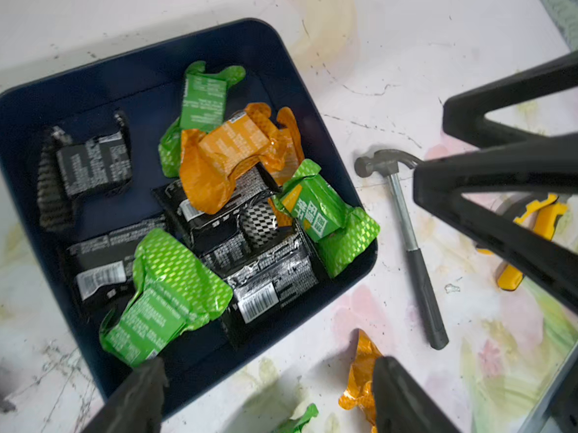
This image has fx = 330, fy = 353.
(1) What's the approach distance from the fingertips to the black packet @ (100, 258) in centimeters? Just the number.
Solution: 10.4
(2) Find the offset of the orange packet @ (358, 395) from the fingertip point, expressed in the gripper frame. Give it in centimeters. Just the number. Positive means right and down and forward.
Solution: (+6.5, +14.1, +8.6)
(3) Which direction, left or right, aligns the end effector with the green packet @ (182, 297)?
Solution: left
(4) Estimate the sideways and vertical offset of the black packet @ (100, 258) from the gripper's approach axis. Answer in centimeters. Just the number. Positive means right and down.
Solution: (-10.5, +4.0)
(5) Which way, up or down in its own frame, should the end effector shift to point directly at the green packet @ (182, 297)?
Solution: down
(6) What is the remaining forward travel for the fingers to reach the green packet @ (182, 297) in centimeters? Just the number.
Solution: 9.8
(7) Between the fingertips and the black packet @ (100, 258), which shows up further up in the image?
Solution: the black packet @ (100, 258)
